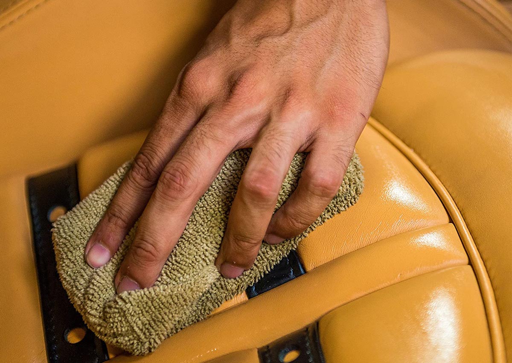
From the camera, how far is the surface at (384, 298) in inches? Just the number. 10.4
From this vantage point, how far off is the surface at (202, 180) in inches? Just the number. 10.7
Can you tell how far the tan microfiber cloth seen at (183, 264) is from the camera in inches? Just the number. 10.4
